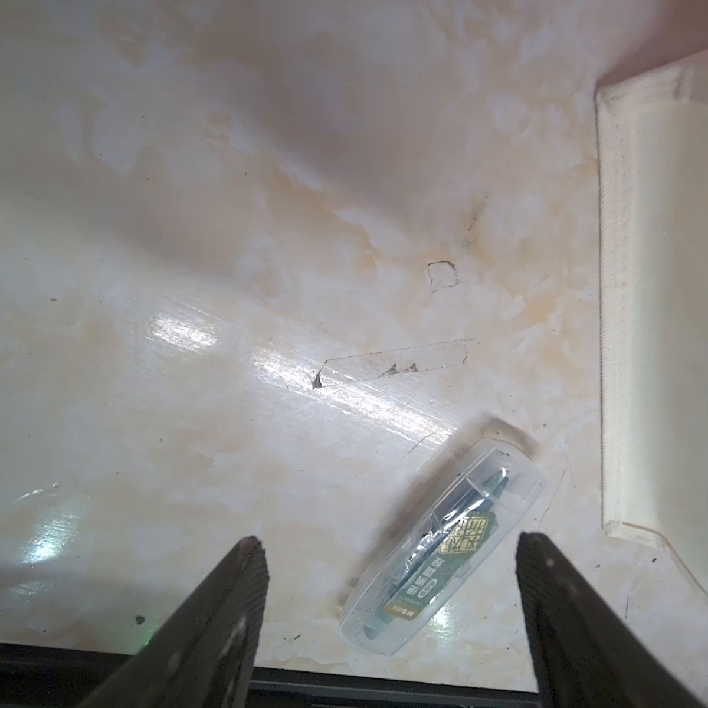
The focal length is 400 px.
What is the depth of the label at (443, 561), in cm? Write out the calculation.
Physical size ≈ 7.2 cm
Edges: (396, 616), (489, 511)
Size in pixels = √((489 - 396)² + (616 - 511)²) = 140 px
Distance from the camera = focal length · physical size / size in pixels = 400 · 7.2 / 140 = 20.6 cm
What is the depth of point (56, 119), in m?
0.115
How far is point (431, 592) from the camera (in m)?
0.204
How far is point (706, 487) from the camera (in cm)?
18.1
